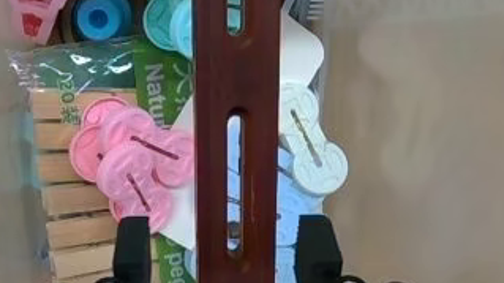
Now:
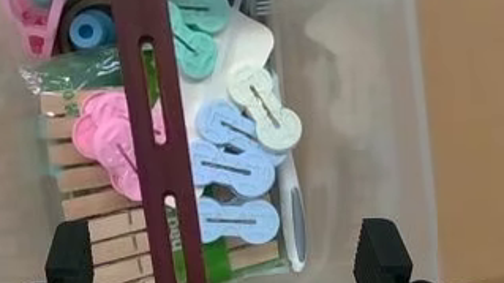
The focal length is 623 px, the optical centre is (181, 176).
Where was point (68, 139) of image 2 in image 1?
[62, 152]
